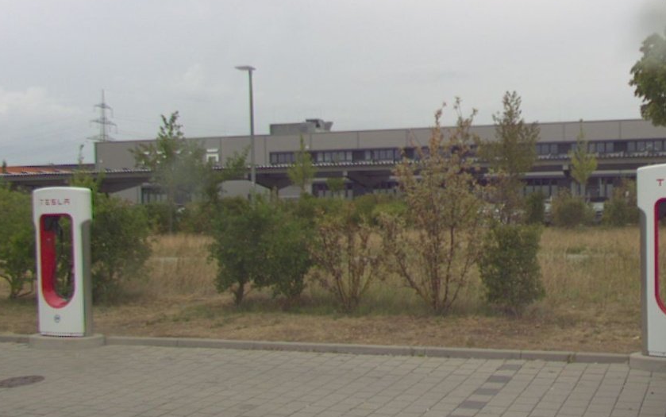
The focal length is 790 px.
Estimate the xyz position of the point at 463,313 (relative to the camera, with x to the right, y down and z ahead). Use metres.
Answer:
(1.66, 1.29, 9.89)

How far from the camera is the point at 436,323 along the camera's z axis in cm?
952

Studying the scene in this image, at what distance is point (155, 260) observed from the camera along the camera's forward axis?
47.8 ft

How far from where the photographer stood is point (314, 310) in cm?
1093

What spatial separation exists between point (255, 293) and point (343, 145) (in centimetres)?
6587

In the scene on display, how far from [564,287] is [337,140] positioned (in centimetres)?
6774

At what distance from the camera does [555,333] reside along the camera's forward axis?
8700 millimetres

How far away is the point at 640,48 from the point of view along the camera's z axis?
13.2 metres

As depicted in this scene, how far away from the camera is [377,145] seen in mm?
76623

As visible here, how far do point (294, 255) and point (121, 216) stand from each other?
10.1 ft

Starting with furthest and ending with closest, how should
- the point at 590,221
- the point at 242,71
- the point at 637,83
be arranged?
the point at 590,221 > the point at 242,71 > the point at 637,83

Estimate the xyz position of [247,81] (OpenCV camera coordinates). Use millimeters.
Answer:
(-2253, -3362, 22319)

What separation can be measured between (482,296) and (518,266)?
62 centimetres

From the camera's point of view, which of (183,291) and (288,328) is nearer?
(288,328)

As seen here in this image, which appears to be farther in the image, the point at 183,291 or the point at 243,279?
the point at 183,291

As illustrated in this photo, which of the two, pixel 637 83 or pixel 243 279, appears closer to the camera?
pixel 243 279

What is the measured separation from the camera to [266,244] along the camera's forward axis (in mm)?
10947

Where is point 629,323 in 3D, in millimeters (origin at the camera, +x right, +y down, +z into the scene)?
(3474, 1317, 8883)

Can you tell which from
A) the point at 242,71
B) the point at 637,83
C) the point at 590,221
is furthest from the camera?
the point at 590,221

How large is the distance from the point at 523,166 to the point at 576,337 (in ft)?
75.0

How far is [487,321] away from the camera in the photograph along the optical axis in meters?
9.37

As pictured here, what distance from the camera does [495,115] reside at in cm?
3096

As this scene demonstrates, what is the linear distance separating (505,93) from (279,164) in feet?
168
